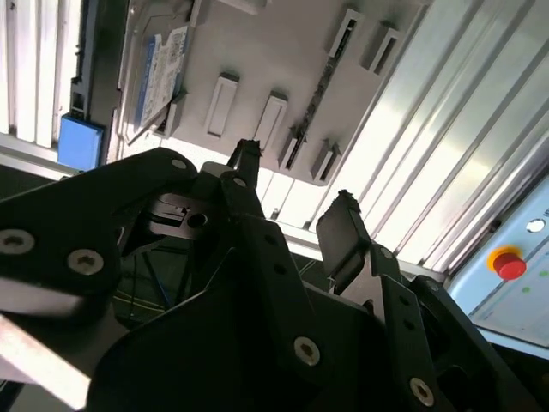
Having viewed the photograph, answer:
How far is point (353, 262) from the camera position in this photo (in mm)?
123

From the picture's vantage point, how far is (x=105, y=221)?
0.073m

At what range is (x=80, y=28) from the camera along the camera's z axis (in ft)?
0.494

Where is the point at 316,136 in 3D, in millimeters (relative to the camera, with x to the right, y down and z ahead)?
(42, -66, 331)

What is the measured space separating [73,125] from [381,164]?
28.4 centimetres

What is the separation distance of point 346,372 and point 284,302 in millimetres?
20

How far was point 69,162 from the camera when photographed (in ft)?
0.588

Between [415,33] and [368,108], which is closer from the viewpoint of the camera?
[415,33]

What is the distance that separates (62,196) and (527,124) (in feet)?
1.325

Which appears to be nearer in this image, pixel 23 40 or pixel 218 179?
pixel 218 179

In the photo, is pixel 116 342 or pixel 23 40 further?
pixel 23 40

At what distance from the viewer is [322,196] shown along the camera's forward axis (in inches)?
14.86

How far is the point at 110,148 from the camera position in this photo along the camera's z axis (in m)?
0.181

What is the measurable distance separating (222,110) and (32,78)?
179 mm

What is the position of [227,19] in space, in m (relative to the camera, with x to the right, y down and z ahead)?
(-0.037, -0.151, 0.276)

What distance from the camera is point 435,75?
1.018 feet

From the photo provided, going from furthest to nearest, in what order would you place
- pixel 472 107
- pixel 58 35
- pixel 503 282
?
1. pixel 503 282
2. pixel 472 107
3. pixel 58 35

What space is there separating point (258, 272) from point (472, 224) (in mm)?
398

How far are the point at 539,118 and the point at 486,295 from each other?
21.0cm

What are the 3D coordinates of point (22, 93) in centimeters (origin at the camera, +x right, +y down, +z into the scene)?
(-23.6, -10.4, 31.7)

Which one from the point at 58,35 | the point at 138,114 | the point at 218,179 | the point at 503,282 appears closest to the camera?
the point at 218,179

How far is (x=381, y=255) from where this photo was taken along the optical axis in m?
0.116

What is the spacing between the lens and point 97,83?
162 mm
